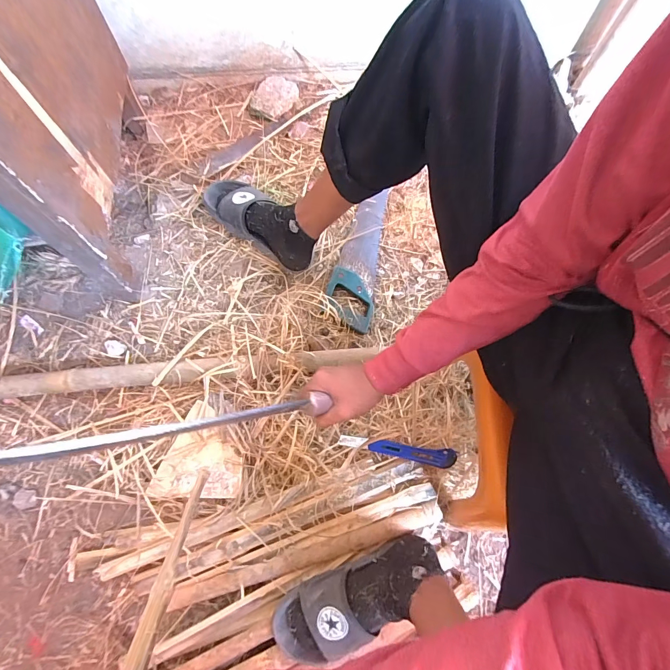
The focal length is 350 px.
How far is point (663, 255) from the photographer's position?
8.34 inches

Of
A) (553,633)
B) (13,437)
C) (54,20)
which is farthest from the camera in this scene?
(13,437)

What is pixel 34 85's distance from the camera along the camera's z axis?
1.464 feet

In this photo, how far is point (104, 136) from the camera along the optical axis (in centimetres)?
59.3

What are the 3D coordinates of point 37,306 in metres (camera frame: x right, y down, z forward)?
(-0.570, -0.054, 0.672)

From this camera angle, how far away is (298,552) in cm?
54.7

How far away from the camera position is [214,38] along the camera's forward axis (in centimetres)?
72.9

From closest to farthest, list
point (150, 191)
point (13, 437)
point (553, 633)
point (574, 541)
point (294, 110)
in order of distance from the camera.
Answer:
point (553, 633)
point (574, 541)
point (13, 437)
point (150, 191)
point (294, 110)

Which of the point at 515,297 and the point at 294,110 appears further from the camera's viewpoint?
the point at 294,110

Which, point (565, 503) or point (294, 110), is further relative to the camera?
point (294, 110)

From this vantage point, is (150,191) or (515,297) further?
(150,191)

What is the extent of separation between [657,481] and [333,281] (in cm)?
53.5

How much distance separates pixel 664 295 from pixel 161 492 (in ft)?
2.202

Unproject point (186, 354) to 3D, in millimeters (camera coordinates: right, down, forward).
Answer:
(-270, 36, 639)

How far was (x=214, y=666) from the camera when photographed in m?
0.493

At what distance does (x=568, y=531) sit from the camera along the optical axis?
326mm

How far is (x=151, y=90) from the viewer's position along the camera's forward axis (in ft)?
2.663

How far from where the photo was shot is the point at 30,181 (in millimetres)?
425

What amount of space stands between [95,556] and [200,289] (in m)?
0.477

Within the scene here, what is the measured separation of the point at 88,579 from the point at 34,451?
0.462 meters

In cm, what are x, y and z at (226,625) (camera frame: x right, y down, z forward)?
(-16.3, 43.9, 53.0)

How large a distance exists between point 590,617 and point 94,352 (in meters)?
0.754

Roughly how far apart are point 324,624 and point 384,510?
0.546ft
